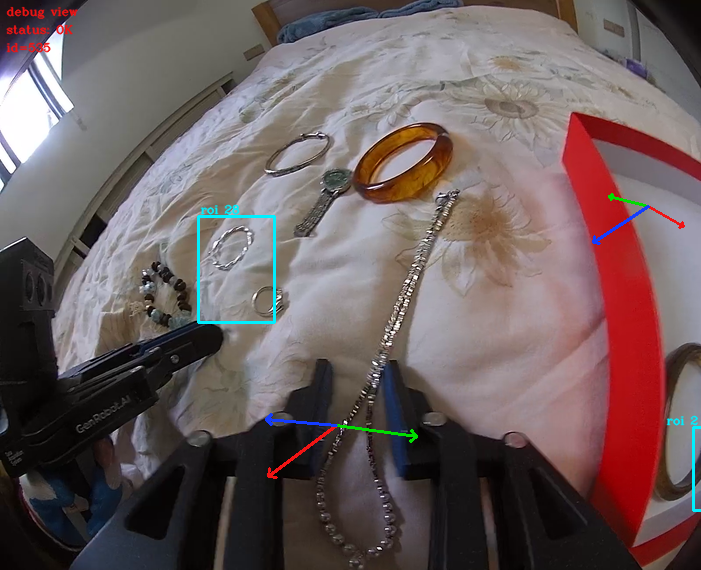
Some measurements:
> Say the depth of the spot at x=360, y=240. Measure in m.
0.148
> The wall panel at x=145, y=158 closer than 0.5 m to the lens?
No.
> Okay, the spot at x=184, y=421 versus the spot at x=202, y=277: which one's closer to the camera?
spot at x=184, y=421
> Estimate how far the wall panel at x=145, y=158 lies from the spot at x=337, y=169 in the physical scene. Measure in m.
1.595
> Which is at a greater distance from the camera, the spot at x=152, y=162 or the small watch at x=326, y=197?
spot at x=152, y=162
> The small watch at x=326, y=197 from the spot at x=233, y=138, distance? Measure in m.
0.285
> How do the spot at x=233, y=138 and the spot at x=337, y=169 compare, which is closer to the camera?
spot at x=337, y=169
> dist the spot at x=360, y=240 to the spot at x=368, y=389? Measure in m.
0.080
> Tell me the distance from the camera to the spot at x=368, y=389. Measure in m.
0.111
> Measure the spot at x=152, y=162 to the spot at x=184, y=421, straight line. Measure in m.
1.665
